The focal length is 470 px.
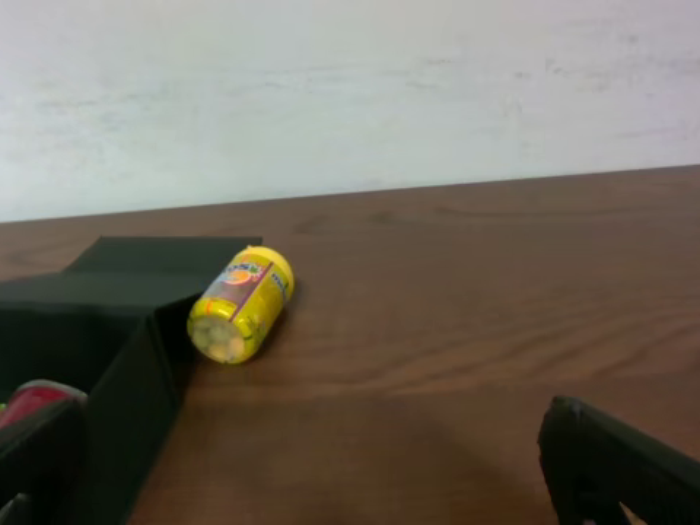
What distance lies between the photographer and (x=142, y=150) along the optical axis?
0.566 metres

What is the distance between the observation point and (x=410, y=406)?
0.311 meters

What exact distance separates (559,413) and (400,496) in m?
0.193

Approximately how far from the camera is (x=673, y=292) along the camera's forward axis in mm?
404

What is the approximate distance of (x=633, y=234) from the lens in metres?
0.487

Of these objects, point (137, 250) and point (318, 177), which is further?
point (318, 177)

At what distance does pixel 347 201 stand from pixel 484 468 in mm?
378

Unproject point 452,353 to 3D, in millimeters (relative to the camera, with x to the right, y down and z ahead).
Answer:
(73, 66, 351)

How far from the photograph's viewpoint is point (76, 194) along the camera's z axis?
0.586m

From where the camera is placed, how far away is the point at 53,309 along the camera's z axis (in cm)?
28.3

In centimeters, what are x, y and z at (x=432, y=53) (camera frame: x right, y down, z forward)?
(9.1, -23.5, 53.8)

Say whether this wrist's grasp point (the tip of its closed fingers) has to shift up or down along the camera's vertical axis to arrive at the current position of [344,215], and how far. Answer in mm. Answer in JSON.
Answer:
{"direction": "up", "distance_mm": 90}

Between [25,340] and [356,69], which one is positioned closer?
[25,340]

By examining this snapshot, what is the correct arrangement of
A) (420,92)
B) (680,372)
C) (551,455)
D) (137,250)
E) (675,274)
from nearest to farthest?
(551,455)
(680,372)
(675,274)
(137,250)
(420,92)

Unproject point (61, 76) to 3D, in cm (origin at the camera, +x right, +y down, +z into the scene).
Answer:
(-33.1, -21.4, 51.3)

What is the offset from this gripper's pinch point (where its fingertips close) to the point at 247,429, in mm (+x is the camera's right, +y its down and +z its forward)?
(-57, 73, 204)

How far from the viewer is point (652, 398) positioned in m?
0.310

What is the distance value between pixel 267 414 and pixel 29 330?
0.166 metres

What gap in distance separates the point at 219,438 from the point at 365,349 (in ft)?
0.404

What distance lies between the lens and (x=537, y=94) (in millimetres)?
573

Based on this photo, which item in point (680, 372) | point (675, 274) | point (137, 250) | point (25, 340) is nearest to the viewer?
point (25, 340)

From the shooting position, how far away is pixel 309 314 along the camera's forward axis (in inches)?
15.67

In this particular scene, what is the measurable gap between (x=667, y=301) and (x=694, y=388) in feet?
0.318

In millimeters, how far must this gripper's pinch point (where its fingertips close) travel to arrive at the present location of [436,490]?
197

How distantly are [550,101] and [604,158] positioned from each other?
11.1cm

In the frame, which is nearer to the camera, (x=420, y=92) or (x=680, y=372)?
(x=680, y=372)

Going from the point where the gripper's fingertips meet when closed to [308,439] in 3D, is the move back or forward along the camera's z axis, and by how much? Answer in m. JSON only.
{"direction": "forward", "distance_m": 0.197}
